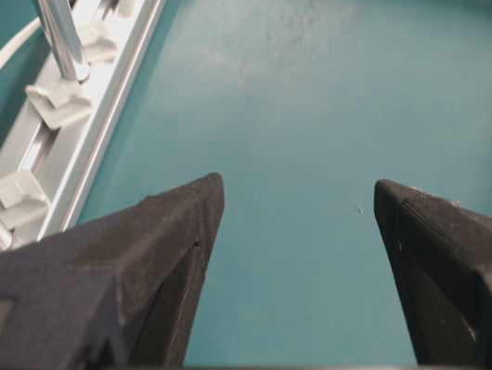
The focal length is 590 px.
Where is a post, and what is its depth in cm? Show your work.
Pixel: (56, 13)
Edges: (45, 34), (73, 23)
Size in pixels = sqrt((73 - 45)^2 + (34 - 23)^2) = 30 px
Physical size: about 1.1 cm
Depth = focal length * physical size / size in pixels = 590 * 1.1 / 30 = 21.6 cm
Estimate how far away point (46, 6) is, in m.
0.207
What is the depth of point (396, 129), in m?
0.289
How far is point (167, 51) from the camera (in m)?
0.294
